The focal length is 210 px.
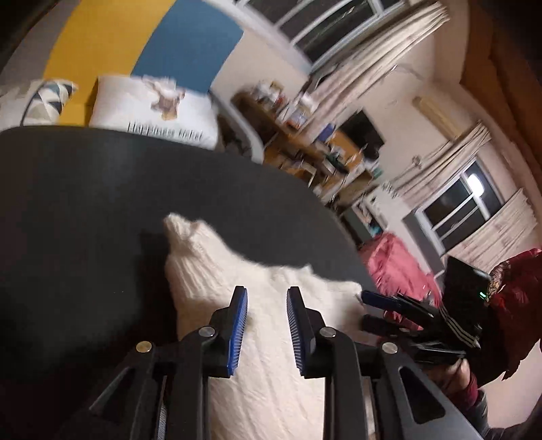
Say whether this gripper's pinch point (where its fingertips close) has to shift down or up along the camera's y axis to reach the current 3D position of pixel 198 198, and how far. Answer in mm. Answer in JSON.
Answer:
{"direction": "up", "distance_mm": 79}

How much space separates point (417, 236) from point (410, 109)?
5.822 feet

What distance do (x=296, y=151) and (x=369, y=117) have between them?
1532 millimetres

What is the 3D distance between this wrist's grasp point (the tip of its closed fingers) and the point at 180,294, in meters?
0.060

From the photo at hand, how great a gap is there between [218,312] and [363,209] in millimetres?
2694

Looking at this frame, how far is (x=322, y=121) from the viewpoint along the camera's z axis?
1.393m

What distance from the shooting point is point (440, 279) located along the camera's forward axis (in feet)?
6.716

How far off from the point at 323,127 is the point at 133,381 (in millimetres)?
1759

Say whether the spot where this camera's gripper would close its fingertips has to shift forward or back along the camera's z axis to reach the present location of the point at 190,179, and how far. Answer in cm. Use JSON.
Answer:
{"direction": "forward", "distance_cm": 12.2}

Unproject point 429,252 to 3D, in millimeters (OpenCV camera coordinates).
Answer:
(2202, 229, 2164)

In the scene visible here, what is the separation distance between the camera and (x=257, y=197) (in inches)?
13.36

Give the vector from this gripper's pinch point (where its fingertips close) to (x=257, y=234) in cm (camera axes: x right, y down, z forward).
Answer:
(-1.2, -3.6, 14.8)

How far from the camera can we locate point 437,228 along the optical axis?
215.5 centimetres

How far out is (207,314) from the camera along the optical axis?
0.404ft

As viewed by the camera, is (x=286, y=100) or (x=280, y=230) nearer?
(x=280, y=230)

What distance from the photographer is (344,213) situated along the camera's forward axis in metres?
2.577

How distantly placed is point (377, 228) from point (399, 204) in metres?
0.481

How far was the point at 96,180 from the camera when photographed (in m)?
0.152

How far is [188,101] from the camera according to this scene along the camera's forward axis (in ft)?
1.847

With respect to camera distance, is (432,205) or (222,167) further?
(432,205)

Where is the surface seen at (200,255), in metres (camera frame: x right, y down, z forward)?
(-0.050, 0.015, 0.151)

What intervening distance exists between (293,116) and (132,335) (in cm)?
133.3

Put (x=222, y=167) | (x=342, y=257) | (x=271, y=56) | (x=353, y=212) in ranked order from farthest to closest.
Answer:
(x=353, y=212) > (x=271, y=56) > (x=342, y=257) > (x=222, y=167)

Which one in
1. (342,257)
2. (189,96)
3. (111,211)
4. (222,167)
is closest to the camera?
(111,211)

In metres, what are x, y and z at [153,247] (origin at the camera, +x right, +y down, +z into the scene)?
(-0.101, 0.011, 0.165)

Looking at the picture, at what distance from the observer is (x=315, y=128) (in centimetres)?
143.8
